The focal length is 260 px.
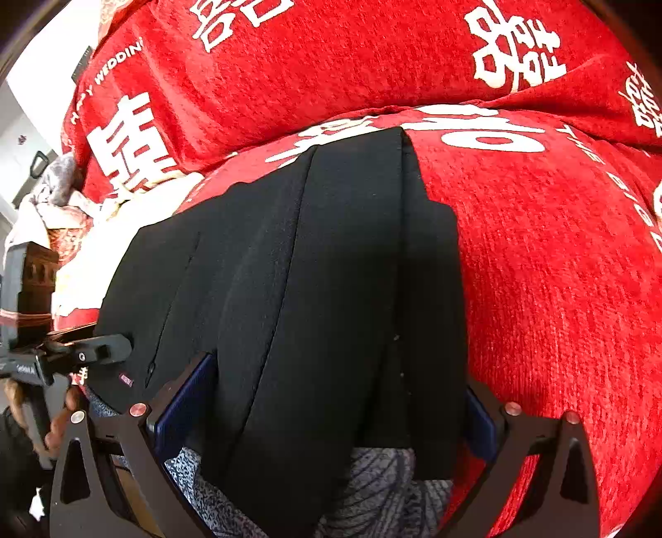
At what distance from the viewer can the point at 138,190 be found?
0.557m

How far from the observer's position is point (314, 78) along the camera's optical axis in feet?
0.950

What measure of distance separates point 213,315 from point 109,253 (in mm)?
554

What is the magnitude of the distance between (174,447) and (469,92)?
461mm

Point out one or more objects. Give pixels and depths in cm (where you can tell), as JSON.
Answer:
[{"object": "pants", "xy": [331, 290]}, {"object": "red backrest", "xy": [331, 62], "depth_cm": 26.4}]

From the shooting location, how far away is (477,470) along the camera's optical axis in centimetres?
7.3

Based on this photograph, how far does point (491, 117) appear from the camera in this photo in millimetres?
236

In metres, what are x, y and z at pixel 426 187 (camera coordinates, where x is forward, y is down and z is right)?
(0.177, -0.073, 0.078)

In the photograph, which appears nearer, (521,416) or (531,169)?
(521,416)

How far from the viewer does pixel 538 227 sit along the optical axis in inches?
4.77

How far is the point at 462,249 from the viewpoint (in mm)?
133

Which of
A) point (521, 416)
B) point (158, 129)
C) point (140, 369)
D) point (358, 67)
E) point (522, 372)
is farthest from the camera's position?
point (158, 129)

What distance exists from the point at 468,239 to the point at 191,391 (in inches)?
6.40

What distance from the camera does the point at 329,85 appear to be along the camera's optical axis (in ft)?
0.974

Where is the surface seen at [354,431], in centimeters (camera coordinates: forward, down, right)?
(7.0, 4.7, 0.9)

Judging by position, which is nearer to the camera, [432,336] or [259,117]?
[432,336]

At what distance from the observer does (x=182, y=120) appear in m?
0.396

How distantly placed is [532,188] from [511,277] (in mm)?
98
